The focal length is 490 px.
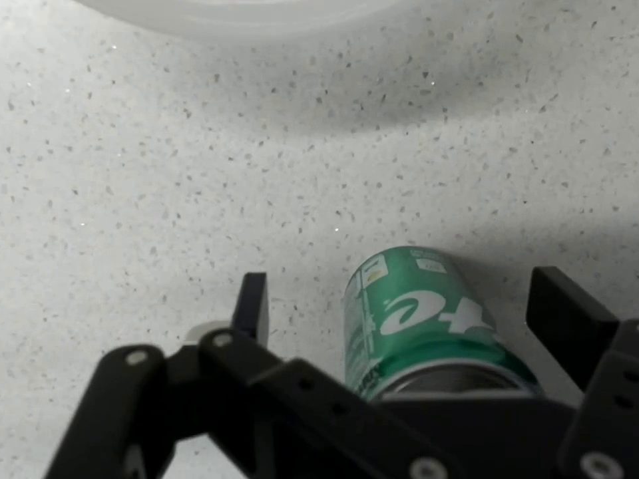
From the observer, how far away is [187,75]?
0.21 m

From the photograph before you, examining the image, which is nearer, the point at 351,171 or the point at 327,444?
the point at 327,444

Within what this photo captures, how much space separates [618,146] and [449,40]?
0.08m

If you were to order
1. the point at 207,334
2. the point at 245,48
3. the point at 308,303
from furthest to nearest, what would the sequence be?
the point at 308,303 > the point at 245,48 > the point at 207,334

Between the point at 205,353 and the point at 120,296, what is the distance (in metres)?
0.14

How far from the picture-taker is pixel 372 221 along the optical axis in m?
0.22

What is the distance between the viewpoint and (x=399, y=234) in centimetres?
22.1

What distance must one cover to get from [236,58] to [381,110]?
0.07 m

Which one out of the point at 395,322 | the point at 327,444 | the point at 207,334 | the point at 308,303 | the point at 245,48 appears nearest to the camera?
the point at 327,444

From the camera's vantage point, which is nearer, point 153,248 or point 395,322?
point 395,322

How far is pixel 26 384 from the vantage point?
0.25m

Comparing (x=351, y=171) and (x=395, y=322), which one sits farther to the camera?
(x=351, y=171)

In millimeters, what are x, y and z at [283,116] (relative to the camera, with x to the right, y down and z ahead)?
(-15, -53, 209)

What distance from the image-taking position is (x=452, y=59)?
0.661 feet

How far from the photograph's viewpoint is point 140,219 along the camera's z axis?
0.733ft

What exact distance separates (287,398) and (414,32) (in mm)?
164

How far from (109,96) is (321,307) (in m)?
0.13

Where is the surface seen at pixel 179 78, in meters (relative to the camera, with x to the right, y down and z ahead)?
(-0.060, -0.069, 0.207)

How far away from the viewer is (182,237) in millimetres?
225

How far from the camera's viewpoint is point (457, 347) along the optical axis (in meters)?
0.14

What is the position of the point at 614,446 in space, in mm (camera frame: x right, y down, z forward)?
(45, 32, 76)

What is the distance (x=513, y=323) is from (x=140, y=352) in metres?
0.18

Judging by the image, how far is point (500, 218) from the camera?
217mm
